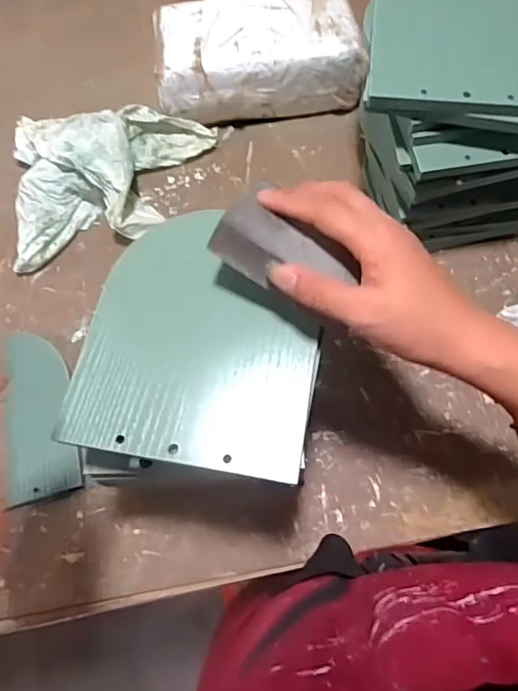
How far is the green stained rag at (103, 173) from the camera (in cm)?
57.9
